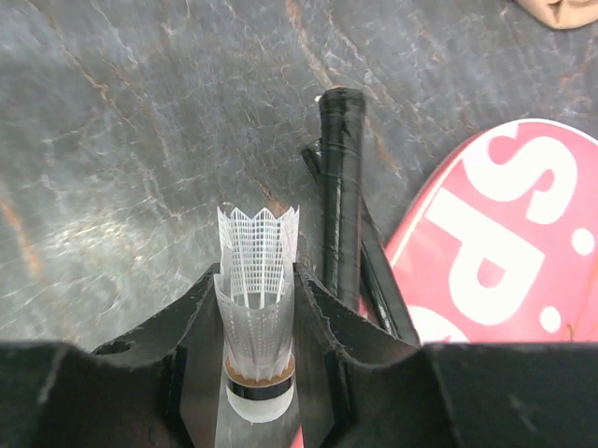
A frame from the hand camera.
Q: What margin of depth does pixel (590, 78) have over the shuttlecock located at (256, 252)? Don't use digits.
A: Two hundred seventy-nine millimetres
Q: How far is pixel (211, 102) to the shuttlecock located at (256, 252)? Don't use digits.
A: One hundred ninety-eight millimetres
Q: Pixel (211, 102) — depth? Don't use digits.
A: Two hundred ninety-six millimetres
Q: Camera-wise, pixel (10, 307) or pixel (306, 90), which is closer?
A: Pixel (10, 307)
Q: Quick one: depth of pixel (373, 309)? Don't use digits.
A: Two hundred eighty-four millimetres
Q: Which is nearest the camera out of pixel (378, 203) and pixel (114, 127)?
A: Pixel (114, 127)
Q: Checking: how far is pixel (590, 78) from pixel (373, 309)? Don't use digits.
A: Three hundred twenty-eight millimetres
